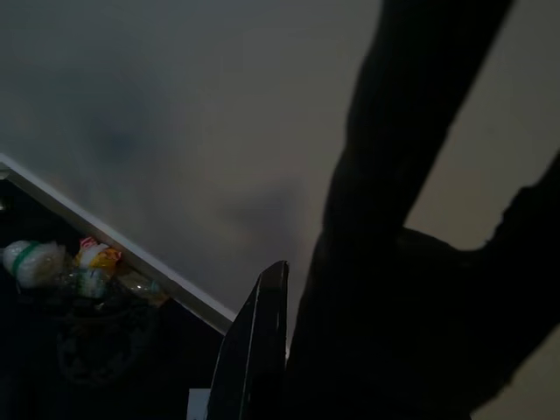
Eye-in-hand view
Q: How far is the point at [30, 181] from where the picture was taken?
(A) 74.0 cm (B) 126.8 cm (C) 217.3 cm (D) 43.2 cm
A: (A) 74.0 cm
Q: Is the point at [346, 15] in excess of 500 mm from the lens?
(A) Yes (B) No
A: (B) No
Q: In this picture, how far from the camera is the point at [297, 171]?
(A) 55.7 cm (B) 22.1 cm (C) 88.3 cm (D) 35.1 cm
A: (D) 35.1 cm
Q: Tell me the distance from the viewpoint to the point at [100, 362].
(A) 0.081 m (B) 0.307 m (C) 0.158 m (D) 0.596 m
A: (D) 0.596 m
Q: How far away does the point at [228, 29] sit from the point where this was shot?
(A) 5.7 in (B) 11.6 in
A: (B) 11.6 in
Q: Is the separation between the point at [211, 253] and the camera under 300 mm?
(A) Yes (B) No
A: (B) No
